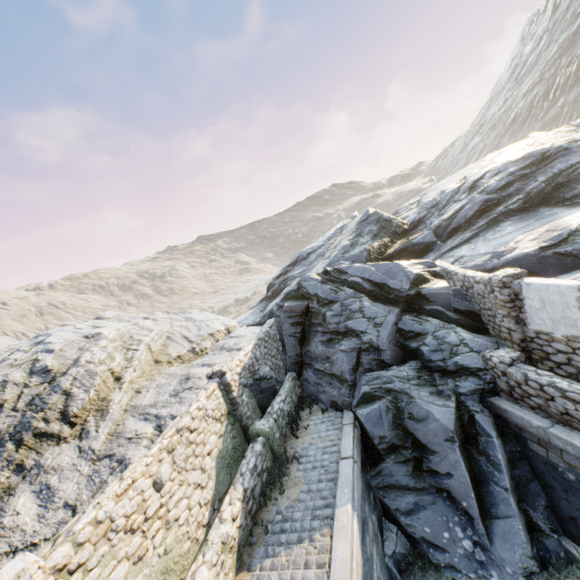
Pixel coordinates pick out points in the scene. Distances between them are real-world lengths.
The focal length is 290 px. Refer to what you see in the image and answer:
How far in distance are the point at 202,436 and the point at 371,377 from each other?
5.32 meters

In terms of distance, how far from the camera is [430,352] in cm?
912

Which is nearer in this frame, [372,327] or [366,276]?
[372,327]

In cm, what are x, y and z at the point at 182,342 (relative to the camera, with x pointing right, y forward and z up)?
(-605, 1634, -294)

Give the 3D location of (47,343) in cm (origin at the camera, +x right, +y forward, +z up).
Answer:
(-1224, 1464, -268)

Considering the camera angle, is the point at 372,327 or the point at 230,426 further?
the point at 372,327

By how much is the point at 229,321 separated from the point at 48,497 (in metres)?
11.8

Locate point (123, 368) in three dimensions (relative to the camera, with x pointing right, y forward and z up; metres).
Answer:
(-7.39, 12.88, -3.48)

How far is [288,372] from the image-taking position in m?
13.0

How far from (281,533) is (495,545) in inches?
208

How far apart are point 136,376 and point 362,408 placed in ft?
31.9

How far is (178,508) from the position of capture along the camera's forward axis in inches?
247

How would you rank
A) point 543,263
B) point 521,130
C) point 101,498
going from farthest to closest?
1. point 521,130
2. point 543,263
3. point 101,498

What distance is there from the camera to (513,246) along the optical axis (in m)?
11.6

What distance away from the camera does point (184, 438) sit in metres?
7.06

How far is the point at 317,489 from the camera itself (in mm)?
7367

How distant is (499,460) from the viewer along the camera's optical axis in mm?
7391

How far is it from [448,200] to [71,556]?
21.8 meters

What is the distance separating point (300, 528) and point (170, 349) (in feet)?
37.6

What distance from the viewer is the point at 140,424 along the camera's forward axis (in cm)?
959

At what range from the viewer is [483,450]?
25.3ft

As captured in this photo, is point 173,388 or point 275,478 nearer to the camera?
point 275,478

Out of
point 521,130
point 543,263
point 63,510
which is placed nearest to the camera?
point 63,510
